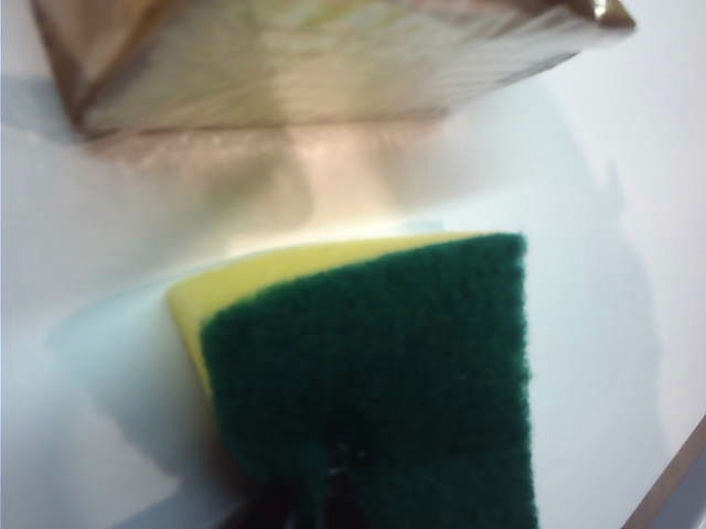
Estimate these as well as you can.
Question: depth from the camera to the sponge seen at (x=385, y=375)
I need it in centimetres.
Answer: 8.8 cm

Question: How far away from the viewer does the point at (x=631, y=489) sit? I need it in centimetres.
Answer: 19.7 cm

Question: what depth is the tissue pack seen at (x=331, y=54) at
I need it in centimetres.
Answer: 7.7 cm

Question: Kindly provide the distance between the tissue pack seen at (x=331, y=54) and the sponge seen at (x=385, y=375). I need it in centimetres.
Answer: 5.3 cm

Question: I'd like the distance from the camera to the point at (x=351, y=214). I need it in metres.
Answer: 0.118 m

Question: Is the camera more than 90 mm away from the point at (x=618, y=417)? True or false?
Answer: true

